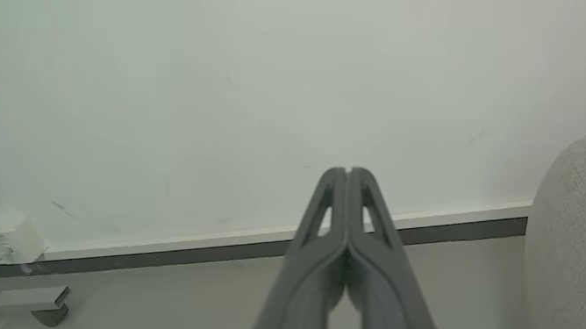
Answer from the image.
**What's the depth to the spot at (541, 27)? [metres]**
0.532 m.

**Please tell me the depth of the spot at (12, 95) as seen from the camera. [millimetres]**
817 mm.

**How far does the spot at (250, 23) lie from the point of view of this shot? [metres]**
0.635 m.

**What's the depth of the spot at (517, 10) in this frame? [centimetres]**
53.0 cm.

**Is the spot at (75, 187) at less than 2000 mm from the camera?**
Yes.

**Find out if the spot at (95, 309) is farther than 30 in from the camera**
Yes.

